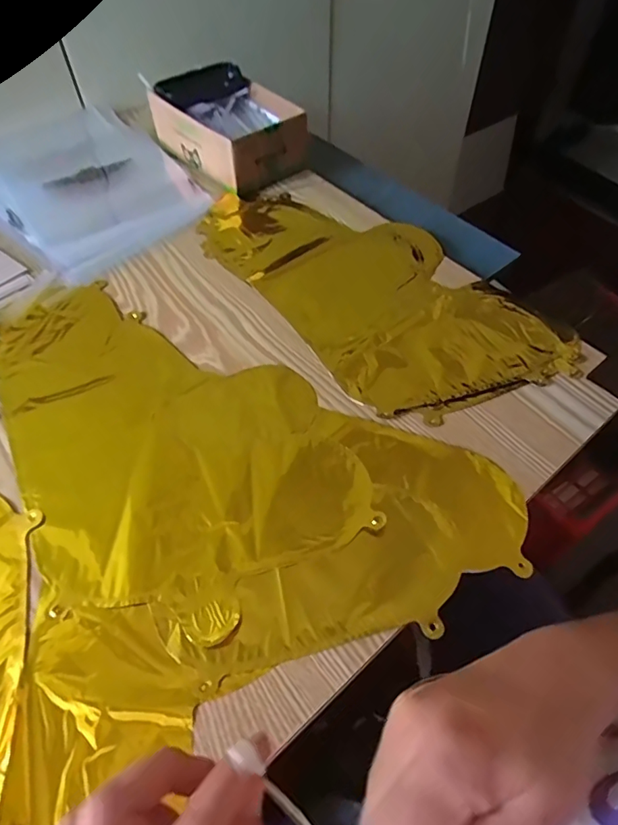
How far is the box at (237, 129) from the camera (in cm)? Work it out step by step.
Opposite edges: (157, 81), (296, 171)
True size ≈ 21.8 cm
Apparent size = √((296 − 157)² + (171 − 81)²) = 166 px
Focal length ≈ 510 px
Distance from the camera = focal length × true size / apparent size = 510 × 21.8 / 166 = 67.0 cm
